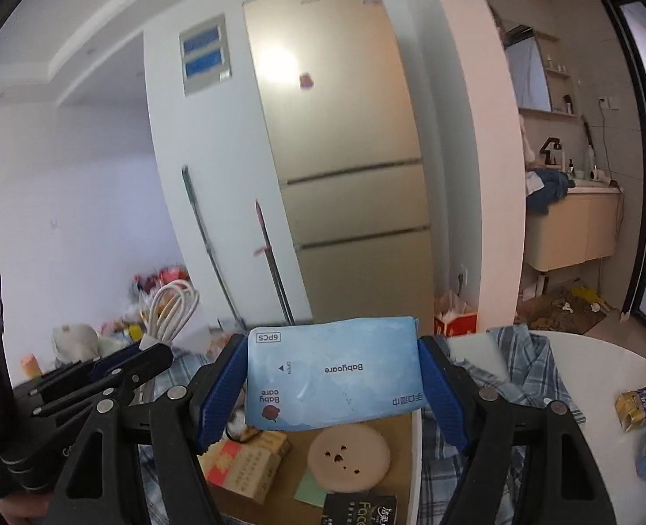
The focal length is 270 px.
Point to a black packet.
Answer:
(360,518)

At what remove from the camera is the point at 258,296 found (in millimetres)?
1764

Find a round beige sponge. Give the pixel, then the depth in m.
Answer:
(349, 458), 0.214 m

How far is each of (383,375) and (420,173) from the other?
0.92m

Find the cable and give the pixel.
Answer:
(172, 310)

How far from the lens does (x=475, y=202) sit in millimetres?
1024

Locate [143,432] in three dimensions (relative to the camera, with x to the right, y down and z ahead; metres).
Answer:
(-0.056, 0.052, 0.058)

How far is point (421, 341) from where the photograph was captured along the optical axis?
0.10 metres

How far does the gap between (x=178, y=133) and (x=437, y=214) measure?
1.65 metres

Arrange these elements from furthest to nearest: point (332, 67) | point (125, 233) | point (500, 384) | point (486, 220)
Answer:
point (125, 233)
point (486, 220)
point (332, 67)
point (500, 384)

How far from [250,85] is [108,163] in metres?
2.20

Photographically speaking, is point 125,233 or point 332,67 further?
point 125,233

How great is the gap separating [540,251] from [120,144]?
3931 mm

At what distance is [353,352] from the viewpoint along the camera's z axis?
10.5 cm

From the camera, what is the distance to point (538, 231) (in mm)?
977

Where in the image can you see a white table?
(605,370)

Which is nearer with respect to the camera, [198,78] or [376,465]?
[376,465]

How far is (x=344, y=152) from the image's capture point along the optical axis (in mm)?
889

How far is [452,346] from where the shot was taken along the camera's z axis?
1.195 feet

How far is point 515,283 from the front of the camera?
42.39 inches

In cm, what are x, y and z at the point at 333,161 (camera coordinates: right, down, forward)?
(3.6, -35.3, 90.4)

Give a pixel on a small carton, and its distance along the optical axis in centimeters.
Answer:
(243, 467), 19.8 centimeters

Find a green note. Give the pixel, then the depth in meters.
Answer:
(312, 491), 0.198 meters
